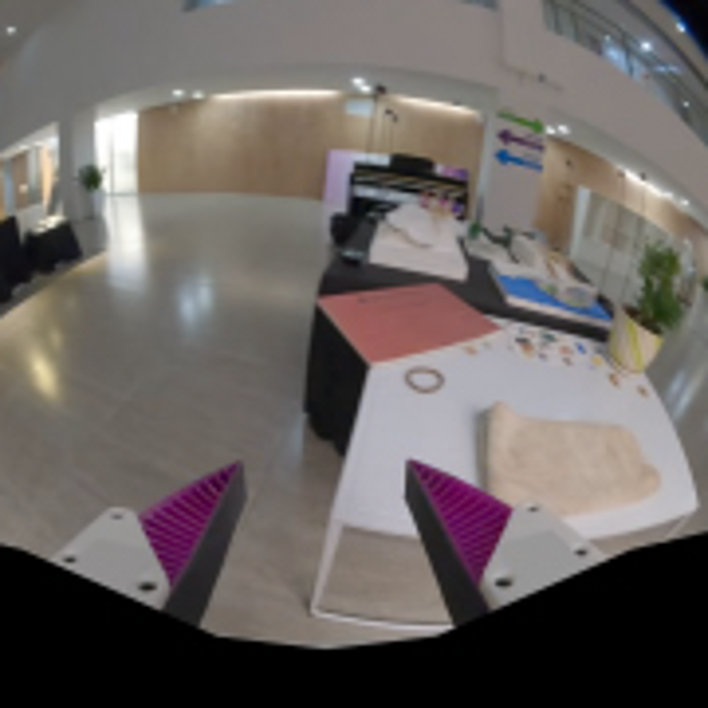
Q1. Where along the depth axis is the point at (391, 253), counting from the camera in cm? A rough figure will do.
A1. 115

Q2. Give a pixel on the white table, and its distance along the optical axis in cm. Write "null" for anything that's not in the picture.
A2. (414, 422), 53 centimeters

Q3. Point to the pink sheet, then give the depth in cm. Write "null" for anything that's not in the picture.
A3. (399, 320), 78 centimeters

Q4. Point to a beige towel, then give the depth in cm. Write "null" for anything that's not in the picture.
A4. (580, 470), 44 centimeters

